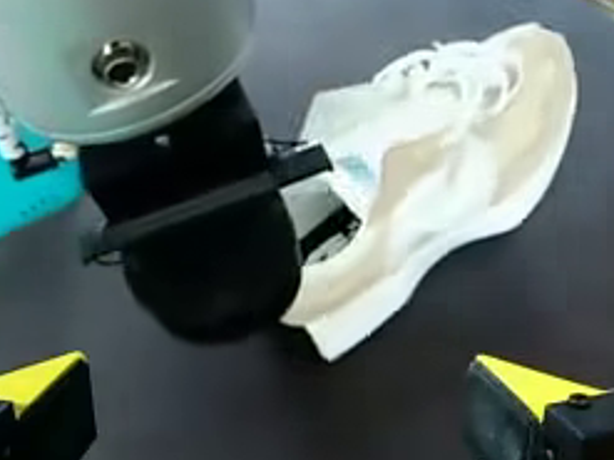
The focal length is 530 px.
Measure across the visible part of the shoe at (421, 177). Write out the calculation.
Real span ≈ 12.2 cm
Edges: (353, 86), (469, 242)
Span in the image = √((469 - 353)² + (242 - 86)²) = 194 px
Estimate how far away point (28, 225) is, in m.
0.535
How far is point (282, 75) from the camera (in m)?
0.606
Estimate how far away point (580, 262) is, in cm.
33.5
